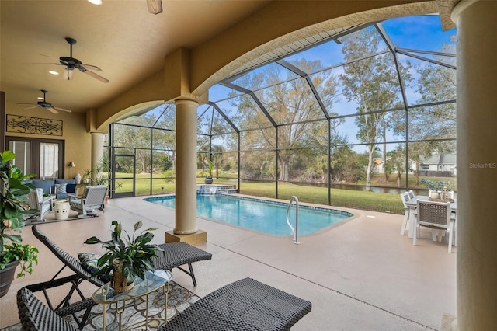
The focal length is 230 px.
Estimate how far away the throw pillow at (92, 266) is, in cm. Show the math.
Endpoints: (85, 252), (105, 282)
True span: about 36.0 cm
Span in pixels = sqrt((105 - 85)^2 + (282 - 252)^2) = 36 px
Distance = focal length * true span / span in pixels = 230 * 36.0 / 36 = 230.0 cm
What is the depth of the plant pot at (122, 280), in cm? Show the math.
Endpoints: (113, 260), (131, 289)
True span: about 26.5 cm
Span in pixels = sqrt((131 - 113)^2 + (289 - 260)^2) = 34 px
Distance = focal length * true span / span in pixels = 230 * 26.5 / 34 = 179.3 cm
